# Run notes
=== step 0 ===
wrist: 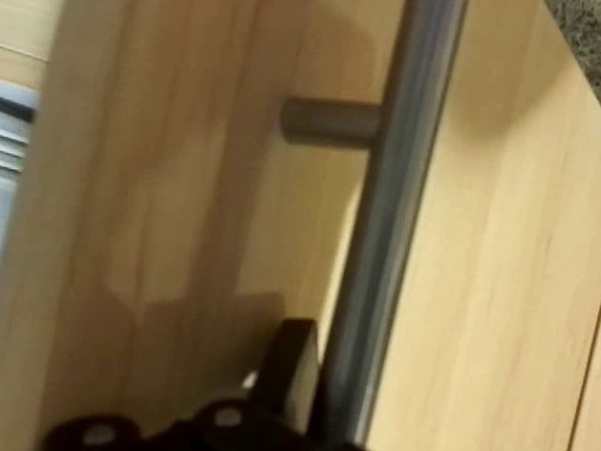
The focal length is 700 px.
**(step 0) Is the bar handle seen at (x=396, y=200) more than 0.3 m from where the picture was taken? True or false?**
False.

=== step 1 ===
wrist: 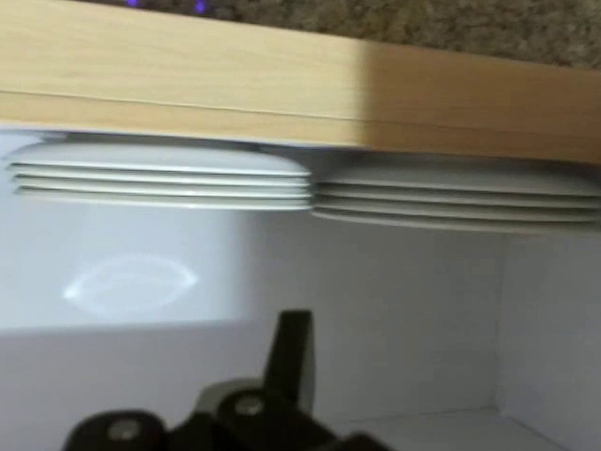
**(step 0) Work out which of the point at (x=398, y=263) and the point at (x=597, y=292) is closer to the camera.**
The point at (x=398, y=263).

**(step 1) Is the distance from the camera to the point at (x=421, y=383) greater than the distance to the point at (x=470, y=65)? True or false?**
True.

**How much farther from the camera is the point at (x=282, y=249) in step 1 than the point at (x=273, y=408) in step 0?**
0.573 m.

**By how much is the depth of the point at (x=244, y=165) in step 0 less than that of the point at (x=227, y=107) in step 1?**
0.288 m.

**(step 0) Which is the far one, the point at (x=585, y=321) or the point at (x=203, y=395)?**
The point at (x=585, y=321).

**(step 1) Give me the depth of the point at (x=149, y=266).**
0.655 m.

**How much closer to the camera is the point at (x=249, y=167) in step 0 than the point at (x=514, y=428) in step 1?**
0.588 m.

